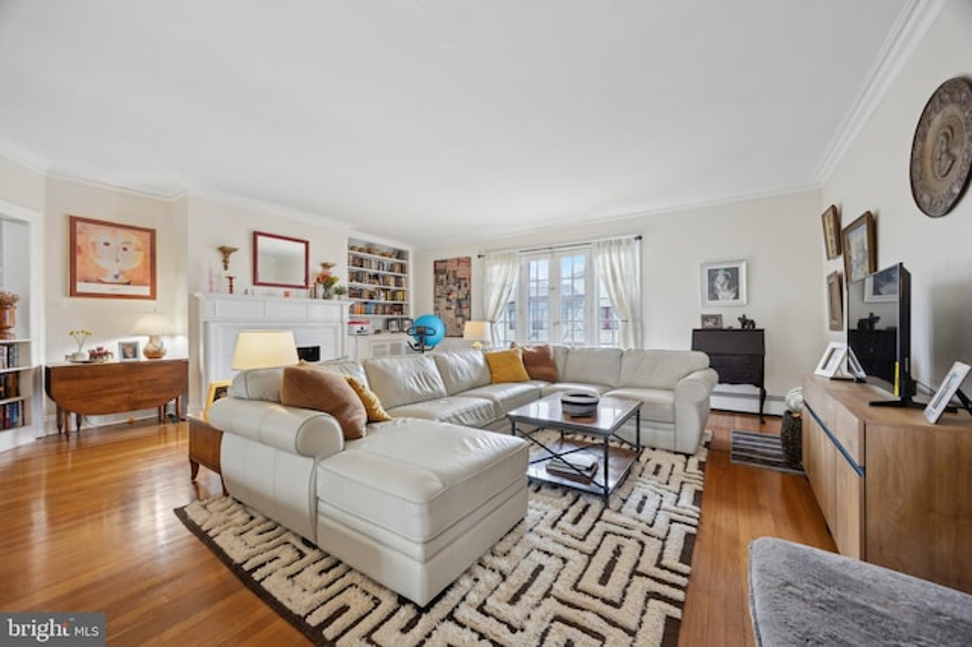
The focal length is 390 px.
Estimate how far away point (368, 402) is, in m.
2.36
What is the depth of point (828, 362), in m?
2.43
